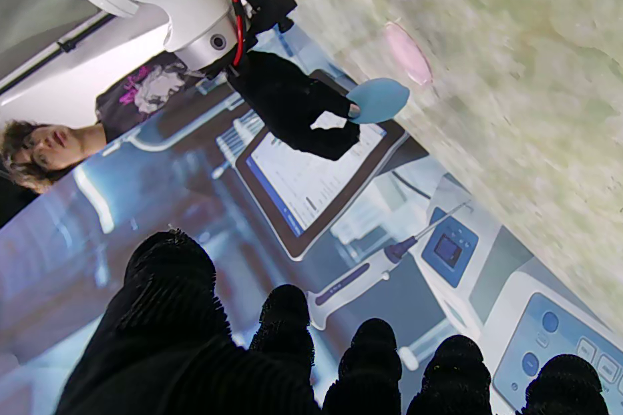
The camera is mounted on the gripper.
Prompt: For a two-finger grasp, how wide is the blue disc at (379, 96)?
Response: Around 6.0 centimeters across.

Prompt: How far away from the viewer does the blue disc at (379, 96) sit?
Response: Its depth is about 39.8 centimeters.

